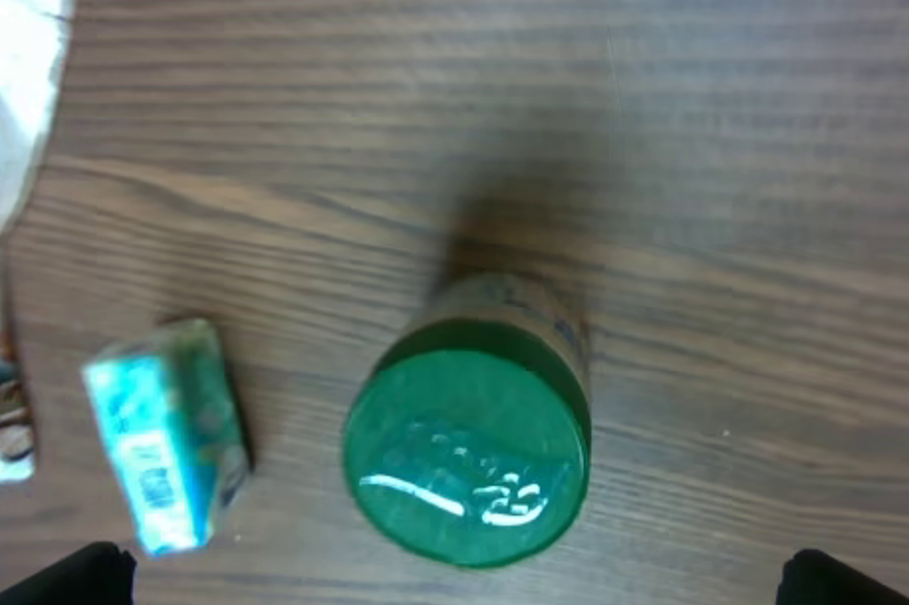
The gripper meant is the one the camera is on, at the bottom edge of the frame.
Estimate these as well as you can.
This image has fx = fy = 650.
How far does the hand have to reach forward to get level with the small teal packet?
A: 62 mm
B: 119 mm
B
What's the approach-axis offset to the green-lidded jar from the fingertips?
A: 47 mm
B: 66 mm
B
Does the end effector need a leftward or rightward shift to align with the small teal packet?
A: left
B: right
A
